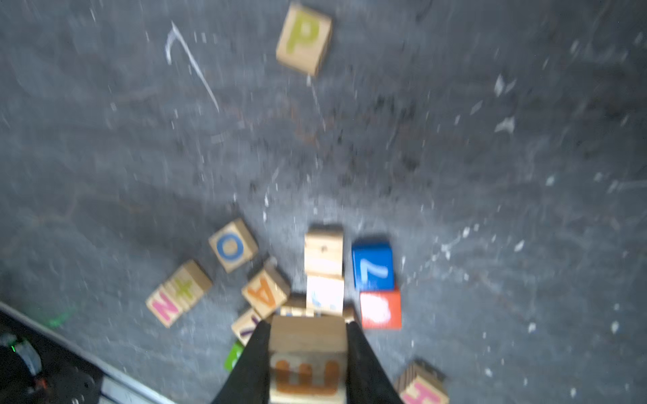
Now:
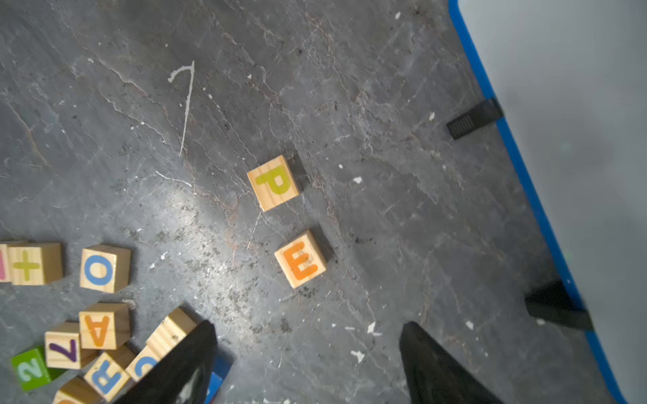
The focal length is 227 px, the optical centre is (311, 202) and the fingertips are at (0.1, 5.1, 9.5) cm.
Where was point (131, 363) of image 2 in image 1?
[307, 299]
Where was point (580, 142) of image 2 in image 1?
out of view
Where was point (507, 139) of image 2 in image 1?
out of view
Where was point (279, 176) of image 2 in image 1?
[304, 25]
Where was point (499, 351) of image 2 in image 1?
out of view
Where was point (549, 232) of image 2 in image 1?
out of view
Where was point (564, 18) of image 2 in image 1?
out of view
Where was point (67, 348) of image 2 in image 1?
[253, 326]
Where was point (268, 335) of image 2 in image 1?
[400, 186]
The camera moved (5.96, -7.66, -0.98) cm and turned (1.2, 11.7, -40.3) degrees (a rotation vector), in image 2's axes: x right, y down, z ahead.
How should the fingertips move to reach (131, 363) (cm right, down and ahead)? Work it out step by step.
Same point in image 1: (307, 299)
Lens distortion: small
Corrected for the turn = (307, 299) rotated by (-1.2, -11.7, 40.3) degrees = (195, 266)
Shift in y = 266 - 363 = -97 px
Pixels from centre = 266 - 202 = 64 px
Depth = (focal length · move down - pixels from centre · move ahead) / shift = (227 · (-7.66) - 64 · (-0.98)) / (-97) = (-1738.82 - (-62.72)) / (-97) = -1676.1 / (-97) = 17.3 cm
Right of the camera ≈ -13.7 cm
Down from the camera ≈ 11.5 cm
From the fingertips = (right, down, depth) - fingertips = (-13.7, 11.5, 17.3) - (0.1, 5.1, 9.5) = (-13.8, 6.4, 7.8) cm
Between the fingers? no
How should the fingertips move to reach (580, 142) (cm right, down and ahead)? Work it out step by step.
Same point in image 1: out of view, so can't triangulate
Estimated depth ≈ 11.9 cm
Right of the camera ≈ 14.2 cm
Down from the camera ≈ -2.9 cm
From the fingertips = (right, down, depth) - fingertips = (14.2, -2.9, 11.9) - (0.1, 5.1, 9.5) = (14.1, -8.0, 2.4) cm
Between the fingers? no
